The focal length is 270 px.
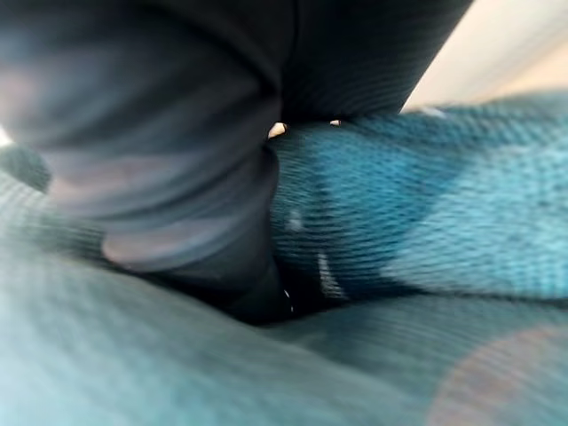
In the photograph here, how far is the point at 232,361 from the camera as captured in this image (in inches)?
3.05

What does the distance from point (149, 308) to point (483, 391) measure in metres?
0.094

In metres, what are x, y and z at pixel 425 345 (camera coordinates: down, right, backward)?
(0.028, 0.034, -0.062)

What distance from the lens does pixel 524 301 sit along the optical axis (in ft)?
0.267

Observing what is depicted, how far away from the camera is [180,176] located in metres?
0.074

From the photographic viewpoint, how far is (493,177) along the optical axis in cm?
9.0

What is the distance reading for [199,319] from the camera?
0.295 feet

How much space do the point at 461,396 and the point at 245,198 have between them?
0.068 m

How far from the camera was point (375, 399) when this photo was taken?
7.3cm

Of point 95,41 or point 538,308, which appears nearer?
point 95,41

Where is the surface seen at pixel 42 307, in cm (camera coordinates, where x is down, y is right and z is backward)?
(1.9, -5.6, -6.4)

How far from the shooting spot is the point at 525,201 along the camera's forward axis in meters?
0.089

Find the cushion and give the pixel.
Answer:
(425, 204)

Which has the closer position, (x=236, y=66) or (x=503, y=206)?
(x=236, y=66)

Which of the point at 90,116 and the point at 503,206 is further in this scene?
the point at 503,206

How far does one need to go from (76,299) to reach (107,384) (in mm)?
26

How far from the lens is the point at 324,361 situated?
8.5cm

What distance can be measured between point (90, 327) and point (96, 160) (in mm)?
40
